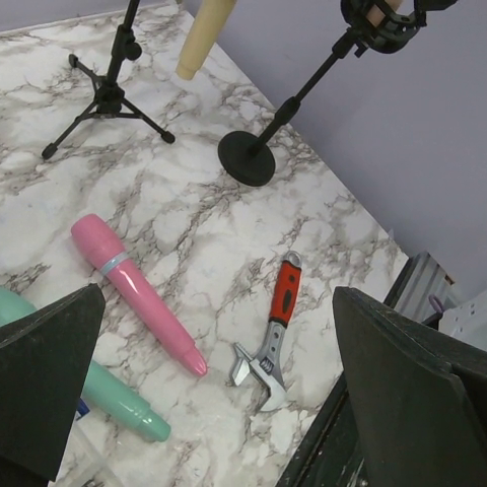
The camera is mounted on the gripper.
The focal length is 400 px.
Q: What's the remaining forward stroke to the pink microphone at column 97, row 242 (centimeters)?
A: 21.8 centimeters.
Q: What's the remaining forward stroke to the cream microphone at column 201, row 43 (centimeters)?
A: 40.9 centimeters.
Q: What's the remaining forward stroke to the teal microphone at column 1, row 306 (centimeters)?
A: 12.1 centimeters.
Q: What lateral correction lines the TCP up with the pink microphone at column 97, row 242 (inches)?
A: Left 6.1 inches.
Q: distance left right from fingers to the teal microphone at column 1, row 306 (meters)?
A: Left 0.222 meters.
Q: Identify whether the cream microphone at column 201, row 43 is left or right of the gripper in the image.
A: Left.
